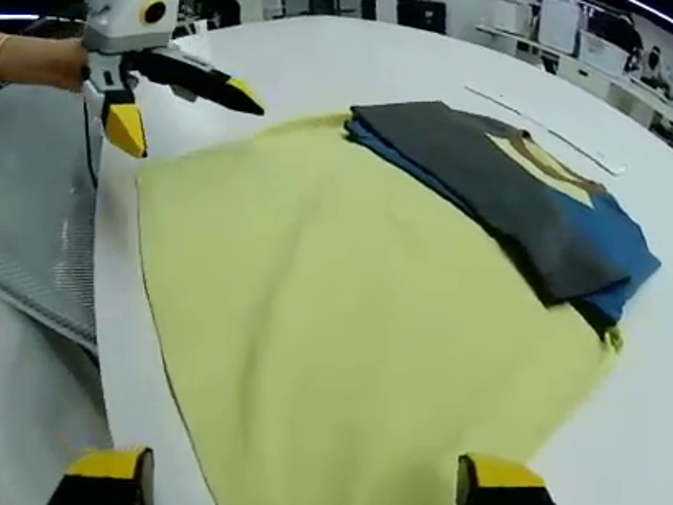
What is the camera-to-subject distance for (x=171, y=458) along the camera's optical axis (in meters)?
0.123

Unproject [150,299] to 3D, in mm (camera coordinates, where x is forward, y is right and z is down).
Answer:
(189, -114, 27)

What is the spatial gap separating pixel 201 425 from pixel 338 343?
0.079 metres

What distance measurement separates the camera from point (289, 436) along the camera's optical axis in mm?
135

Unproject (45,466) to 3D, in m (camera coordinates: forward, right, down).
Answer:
(0.114, -0.164, 0.117)

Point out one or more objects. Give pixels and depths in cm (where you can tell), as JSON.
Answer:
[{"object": "grey mesh panel", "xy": [4, 228]}, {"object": "garment", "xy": [529, 212], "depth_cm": 25.4}]

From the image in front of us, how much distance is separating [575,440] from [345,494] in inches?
4.84

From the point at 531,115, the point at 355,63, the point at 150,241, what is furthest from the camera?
the point at 355,63

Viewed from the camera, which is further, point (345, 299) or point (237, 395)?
point (345, 299)

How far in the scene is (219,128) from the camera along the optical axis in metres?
0.373

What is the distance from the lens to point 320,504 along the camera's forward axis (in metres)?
0.113

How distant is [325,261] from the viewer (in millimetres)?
212

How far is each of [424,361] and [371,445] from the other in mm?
51

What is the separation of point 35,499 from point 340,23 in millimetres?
1623

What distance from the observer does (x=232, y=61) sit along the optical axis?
2.227 ft

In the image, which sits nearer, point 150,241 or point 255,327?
point 255,327

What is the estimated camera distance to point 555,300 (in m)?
0.194

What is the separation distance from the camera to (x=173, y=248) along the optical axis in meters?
0.222
